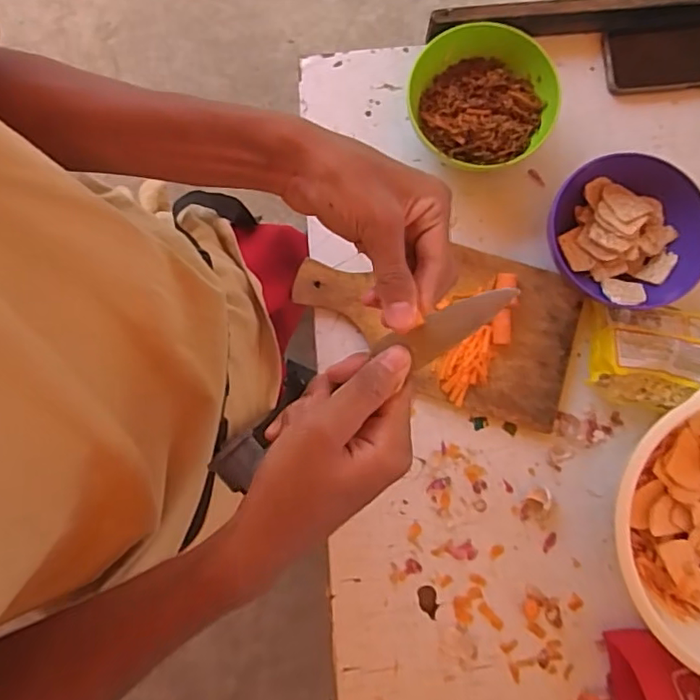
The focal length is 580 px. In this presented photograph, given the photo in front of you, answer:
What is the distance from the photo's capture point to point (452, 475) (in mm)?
632

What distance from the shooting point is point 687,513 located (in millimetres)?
607

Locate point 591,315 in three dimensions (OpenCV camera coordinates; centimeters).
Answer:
(25.2, -4.2, 61.6)

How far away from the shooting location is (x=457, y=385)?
0.616 m

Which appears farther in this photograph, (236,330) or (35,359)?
(236,330)

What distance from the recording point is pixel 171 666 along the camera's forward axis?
1413 millimetres

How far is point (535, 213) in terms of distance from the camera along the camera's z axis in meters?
0.634

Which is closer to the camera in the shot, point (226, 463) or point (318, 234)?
point (226, 463)

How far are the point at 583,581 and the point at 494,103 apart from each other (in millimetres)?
498

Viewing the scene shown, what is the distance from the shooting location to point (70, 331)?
0.934 ft

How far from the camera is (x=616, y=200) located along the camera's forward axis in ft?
1.935

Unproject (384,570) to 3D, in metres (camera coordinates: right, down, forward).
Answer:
(0.033, 0.217, 0.633)

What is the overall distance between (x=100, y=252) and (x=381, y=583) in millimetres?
472

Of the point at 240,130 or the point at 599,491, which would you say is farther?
the point at 599,491

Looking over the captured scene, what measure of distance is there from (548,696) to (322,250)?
0.501m

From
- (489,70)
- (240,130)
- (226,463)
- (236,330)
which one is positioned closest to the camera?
(240,130)

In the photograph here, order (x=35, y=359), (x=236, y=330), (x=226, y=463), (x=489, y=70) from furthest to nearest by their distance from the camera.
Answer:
(x=489, y=70), (x=236, y=330), (x=226, y=463), (x=35, y=359)

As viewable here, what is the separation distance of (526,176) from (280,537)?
1.641 feet

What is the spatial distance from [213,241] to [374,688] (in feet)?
1.543

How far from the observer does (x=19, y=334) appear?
0.248 metres

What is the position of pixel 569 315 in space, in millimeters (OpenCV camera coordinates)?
(230, -41, 622)

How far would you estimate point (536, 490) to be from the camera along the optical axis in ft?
2.046

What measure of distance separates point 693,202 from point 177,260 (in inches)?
19.88
